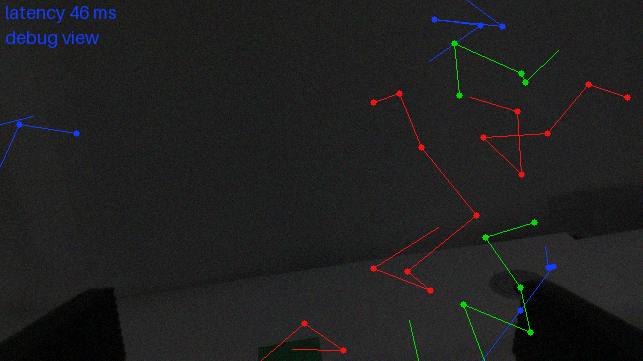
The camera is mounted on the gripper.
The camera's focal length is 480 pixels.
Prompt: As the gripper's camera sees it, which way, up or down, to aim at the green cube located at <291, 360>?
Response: In the wrist camera frame, the gripper points at the green cube located at <291, 360> by going down.

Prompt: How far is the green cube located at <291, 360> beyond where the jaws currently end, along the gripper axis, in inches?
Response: To be level with the green cube located at <291, 360>, the gripper must still advance 8.2 inches.

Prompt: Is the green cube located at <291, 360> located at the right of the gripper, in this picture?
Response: no

